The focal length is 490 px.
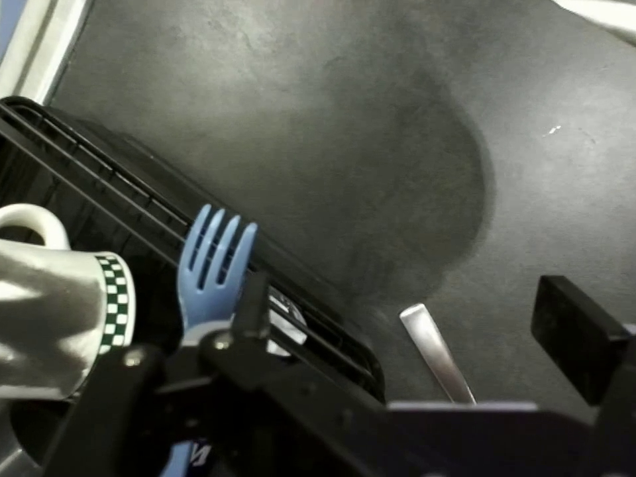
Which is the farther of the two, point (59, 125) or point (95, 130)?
point (95, 130)

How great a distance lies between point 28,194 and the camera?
305 millimetres

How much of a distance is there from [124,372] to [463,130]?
9.55 inches

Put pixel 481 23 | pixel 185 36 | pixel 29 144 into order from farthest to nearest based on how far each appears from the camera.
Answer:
1. pixel 185 36
2. pixel 481 23
3. pixel 29 144

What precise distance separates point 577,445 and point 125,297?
22.9 cm

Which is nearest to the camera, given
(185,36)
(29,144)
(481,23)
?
(29,144)

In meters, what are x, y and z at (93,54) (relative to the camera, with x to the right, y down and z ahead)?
(-0.151, -0.124, 0.327)

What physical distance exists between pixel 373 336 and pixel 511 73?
178mm

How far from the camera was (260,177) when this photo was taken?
1.033 ft

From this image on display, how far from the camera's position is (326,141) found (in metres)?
0.303

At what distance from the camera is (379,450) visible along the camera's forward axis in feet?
0.240

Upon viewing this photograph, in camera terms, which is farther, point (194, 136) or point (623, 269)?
point (194, 136)

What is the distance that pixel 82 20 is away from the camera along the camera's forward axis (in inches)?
12.78

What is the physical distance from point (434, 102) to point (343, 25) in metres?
0.072

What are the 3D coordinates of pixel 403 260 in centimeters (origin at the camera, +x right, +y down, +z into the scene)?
(5.3, 1.4, 30.4)

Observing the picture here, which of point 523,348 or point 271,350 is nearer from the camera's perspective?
point 271,350

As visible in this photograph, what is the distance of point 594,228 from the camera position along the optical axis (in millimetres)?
280

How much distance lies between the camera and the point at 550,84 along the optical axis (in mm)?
274

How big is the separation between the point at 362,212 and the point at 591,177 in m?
0.132

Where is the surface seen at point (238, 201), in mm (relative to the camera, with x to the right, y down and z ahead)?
(-53, -24, 320)

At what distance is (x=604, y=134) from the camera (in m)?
0.272

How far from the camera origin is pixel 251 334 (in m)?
0.120

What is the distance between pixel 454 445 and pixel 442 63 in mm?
249
